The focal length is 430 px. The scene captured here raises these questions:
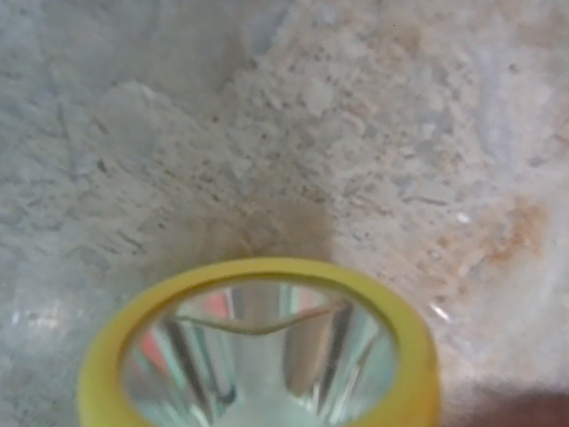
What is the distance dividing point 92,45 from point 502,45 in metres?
0.06

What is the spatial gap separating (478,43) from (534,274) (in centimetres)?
4.3

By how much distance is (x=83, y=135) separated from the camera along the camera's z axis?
68 millimetres

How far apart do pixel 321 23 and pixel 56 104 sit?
42 mm

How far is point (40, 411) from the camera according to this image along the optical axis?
80 mm

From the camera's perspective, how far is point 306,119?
0.237ft

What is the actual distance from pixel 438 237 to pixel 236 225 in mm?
37

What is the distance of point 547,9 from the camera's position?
7.2 centimetres

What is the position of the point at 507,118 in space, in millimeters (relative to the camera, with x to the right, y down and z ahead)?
(38, -15, 76)

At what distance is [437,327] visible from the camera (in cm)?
8.6

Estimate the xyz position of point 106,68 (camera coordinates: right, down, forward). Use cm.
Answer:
(-2.7, -2.0, 6.7)

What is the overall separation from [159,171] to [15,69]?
0.02 meters

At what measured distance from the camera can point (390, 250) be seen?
0.08 meters

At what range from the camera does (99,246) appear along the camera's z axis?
0.240 feet

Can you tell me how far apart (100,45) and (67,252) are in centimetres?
3.2

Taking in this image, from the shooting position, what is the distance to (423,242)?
0.08m

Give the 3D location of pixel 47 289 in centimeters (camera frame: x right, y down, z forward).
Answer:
(-4.1, 1.3, 7.4)

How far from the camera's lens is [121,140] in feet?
0.23
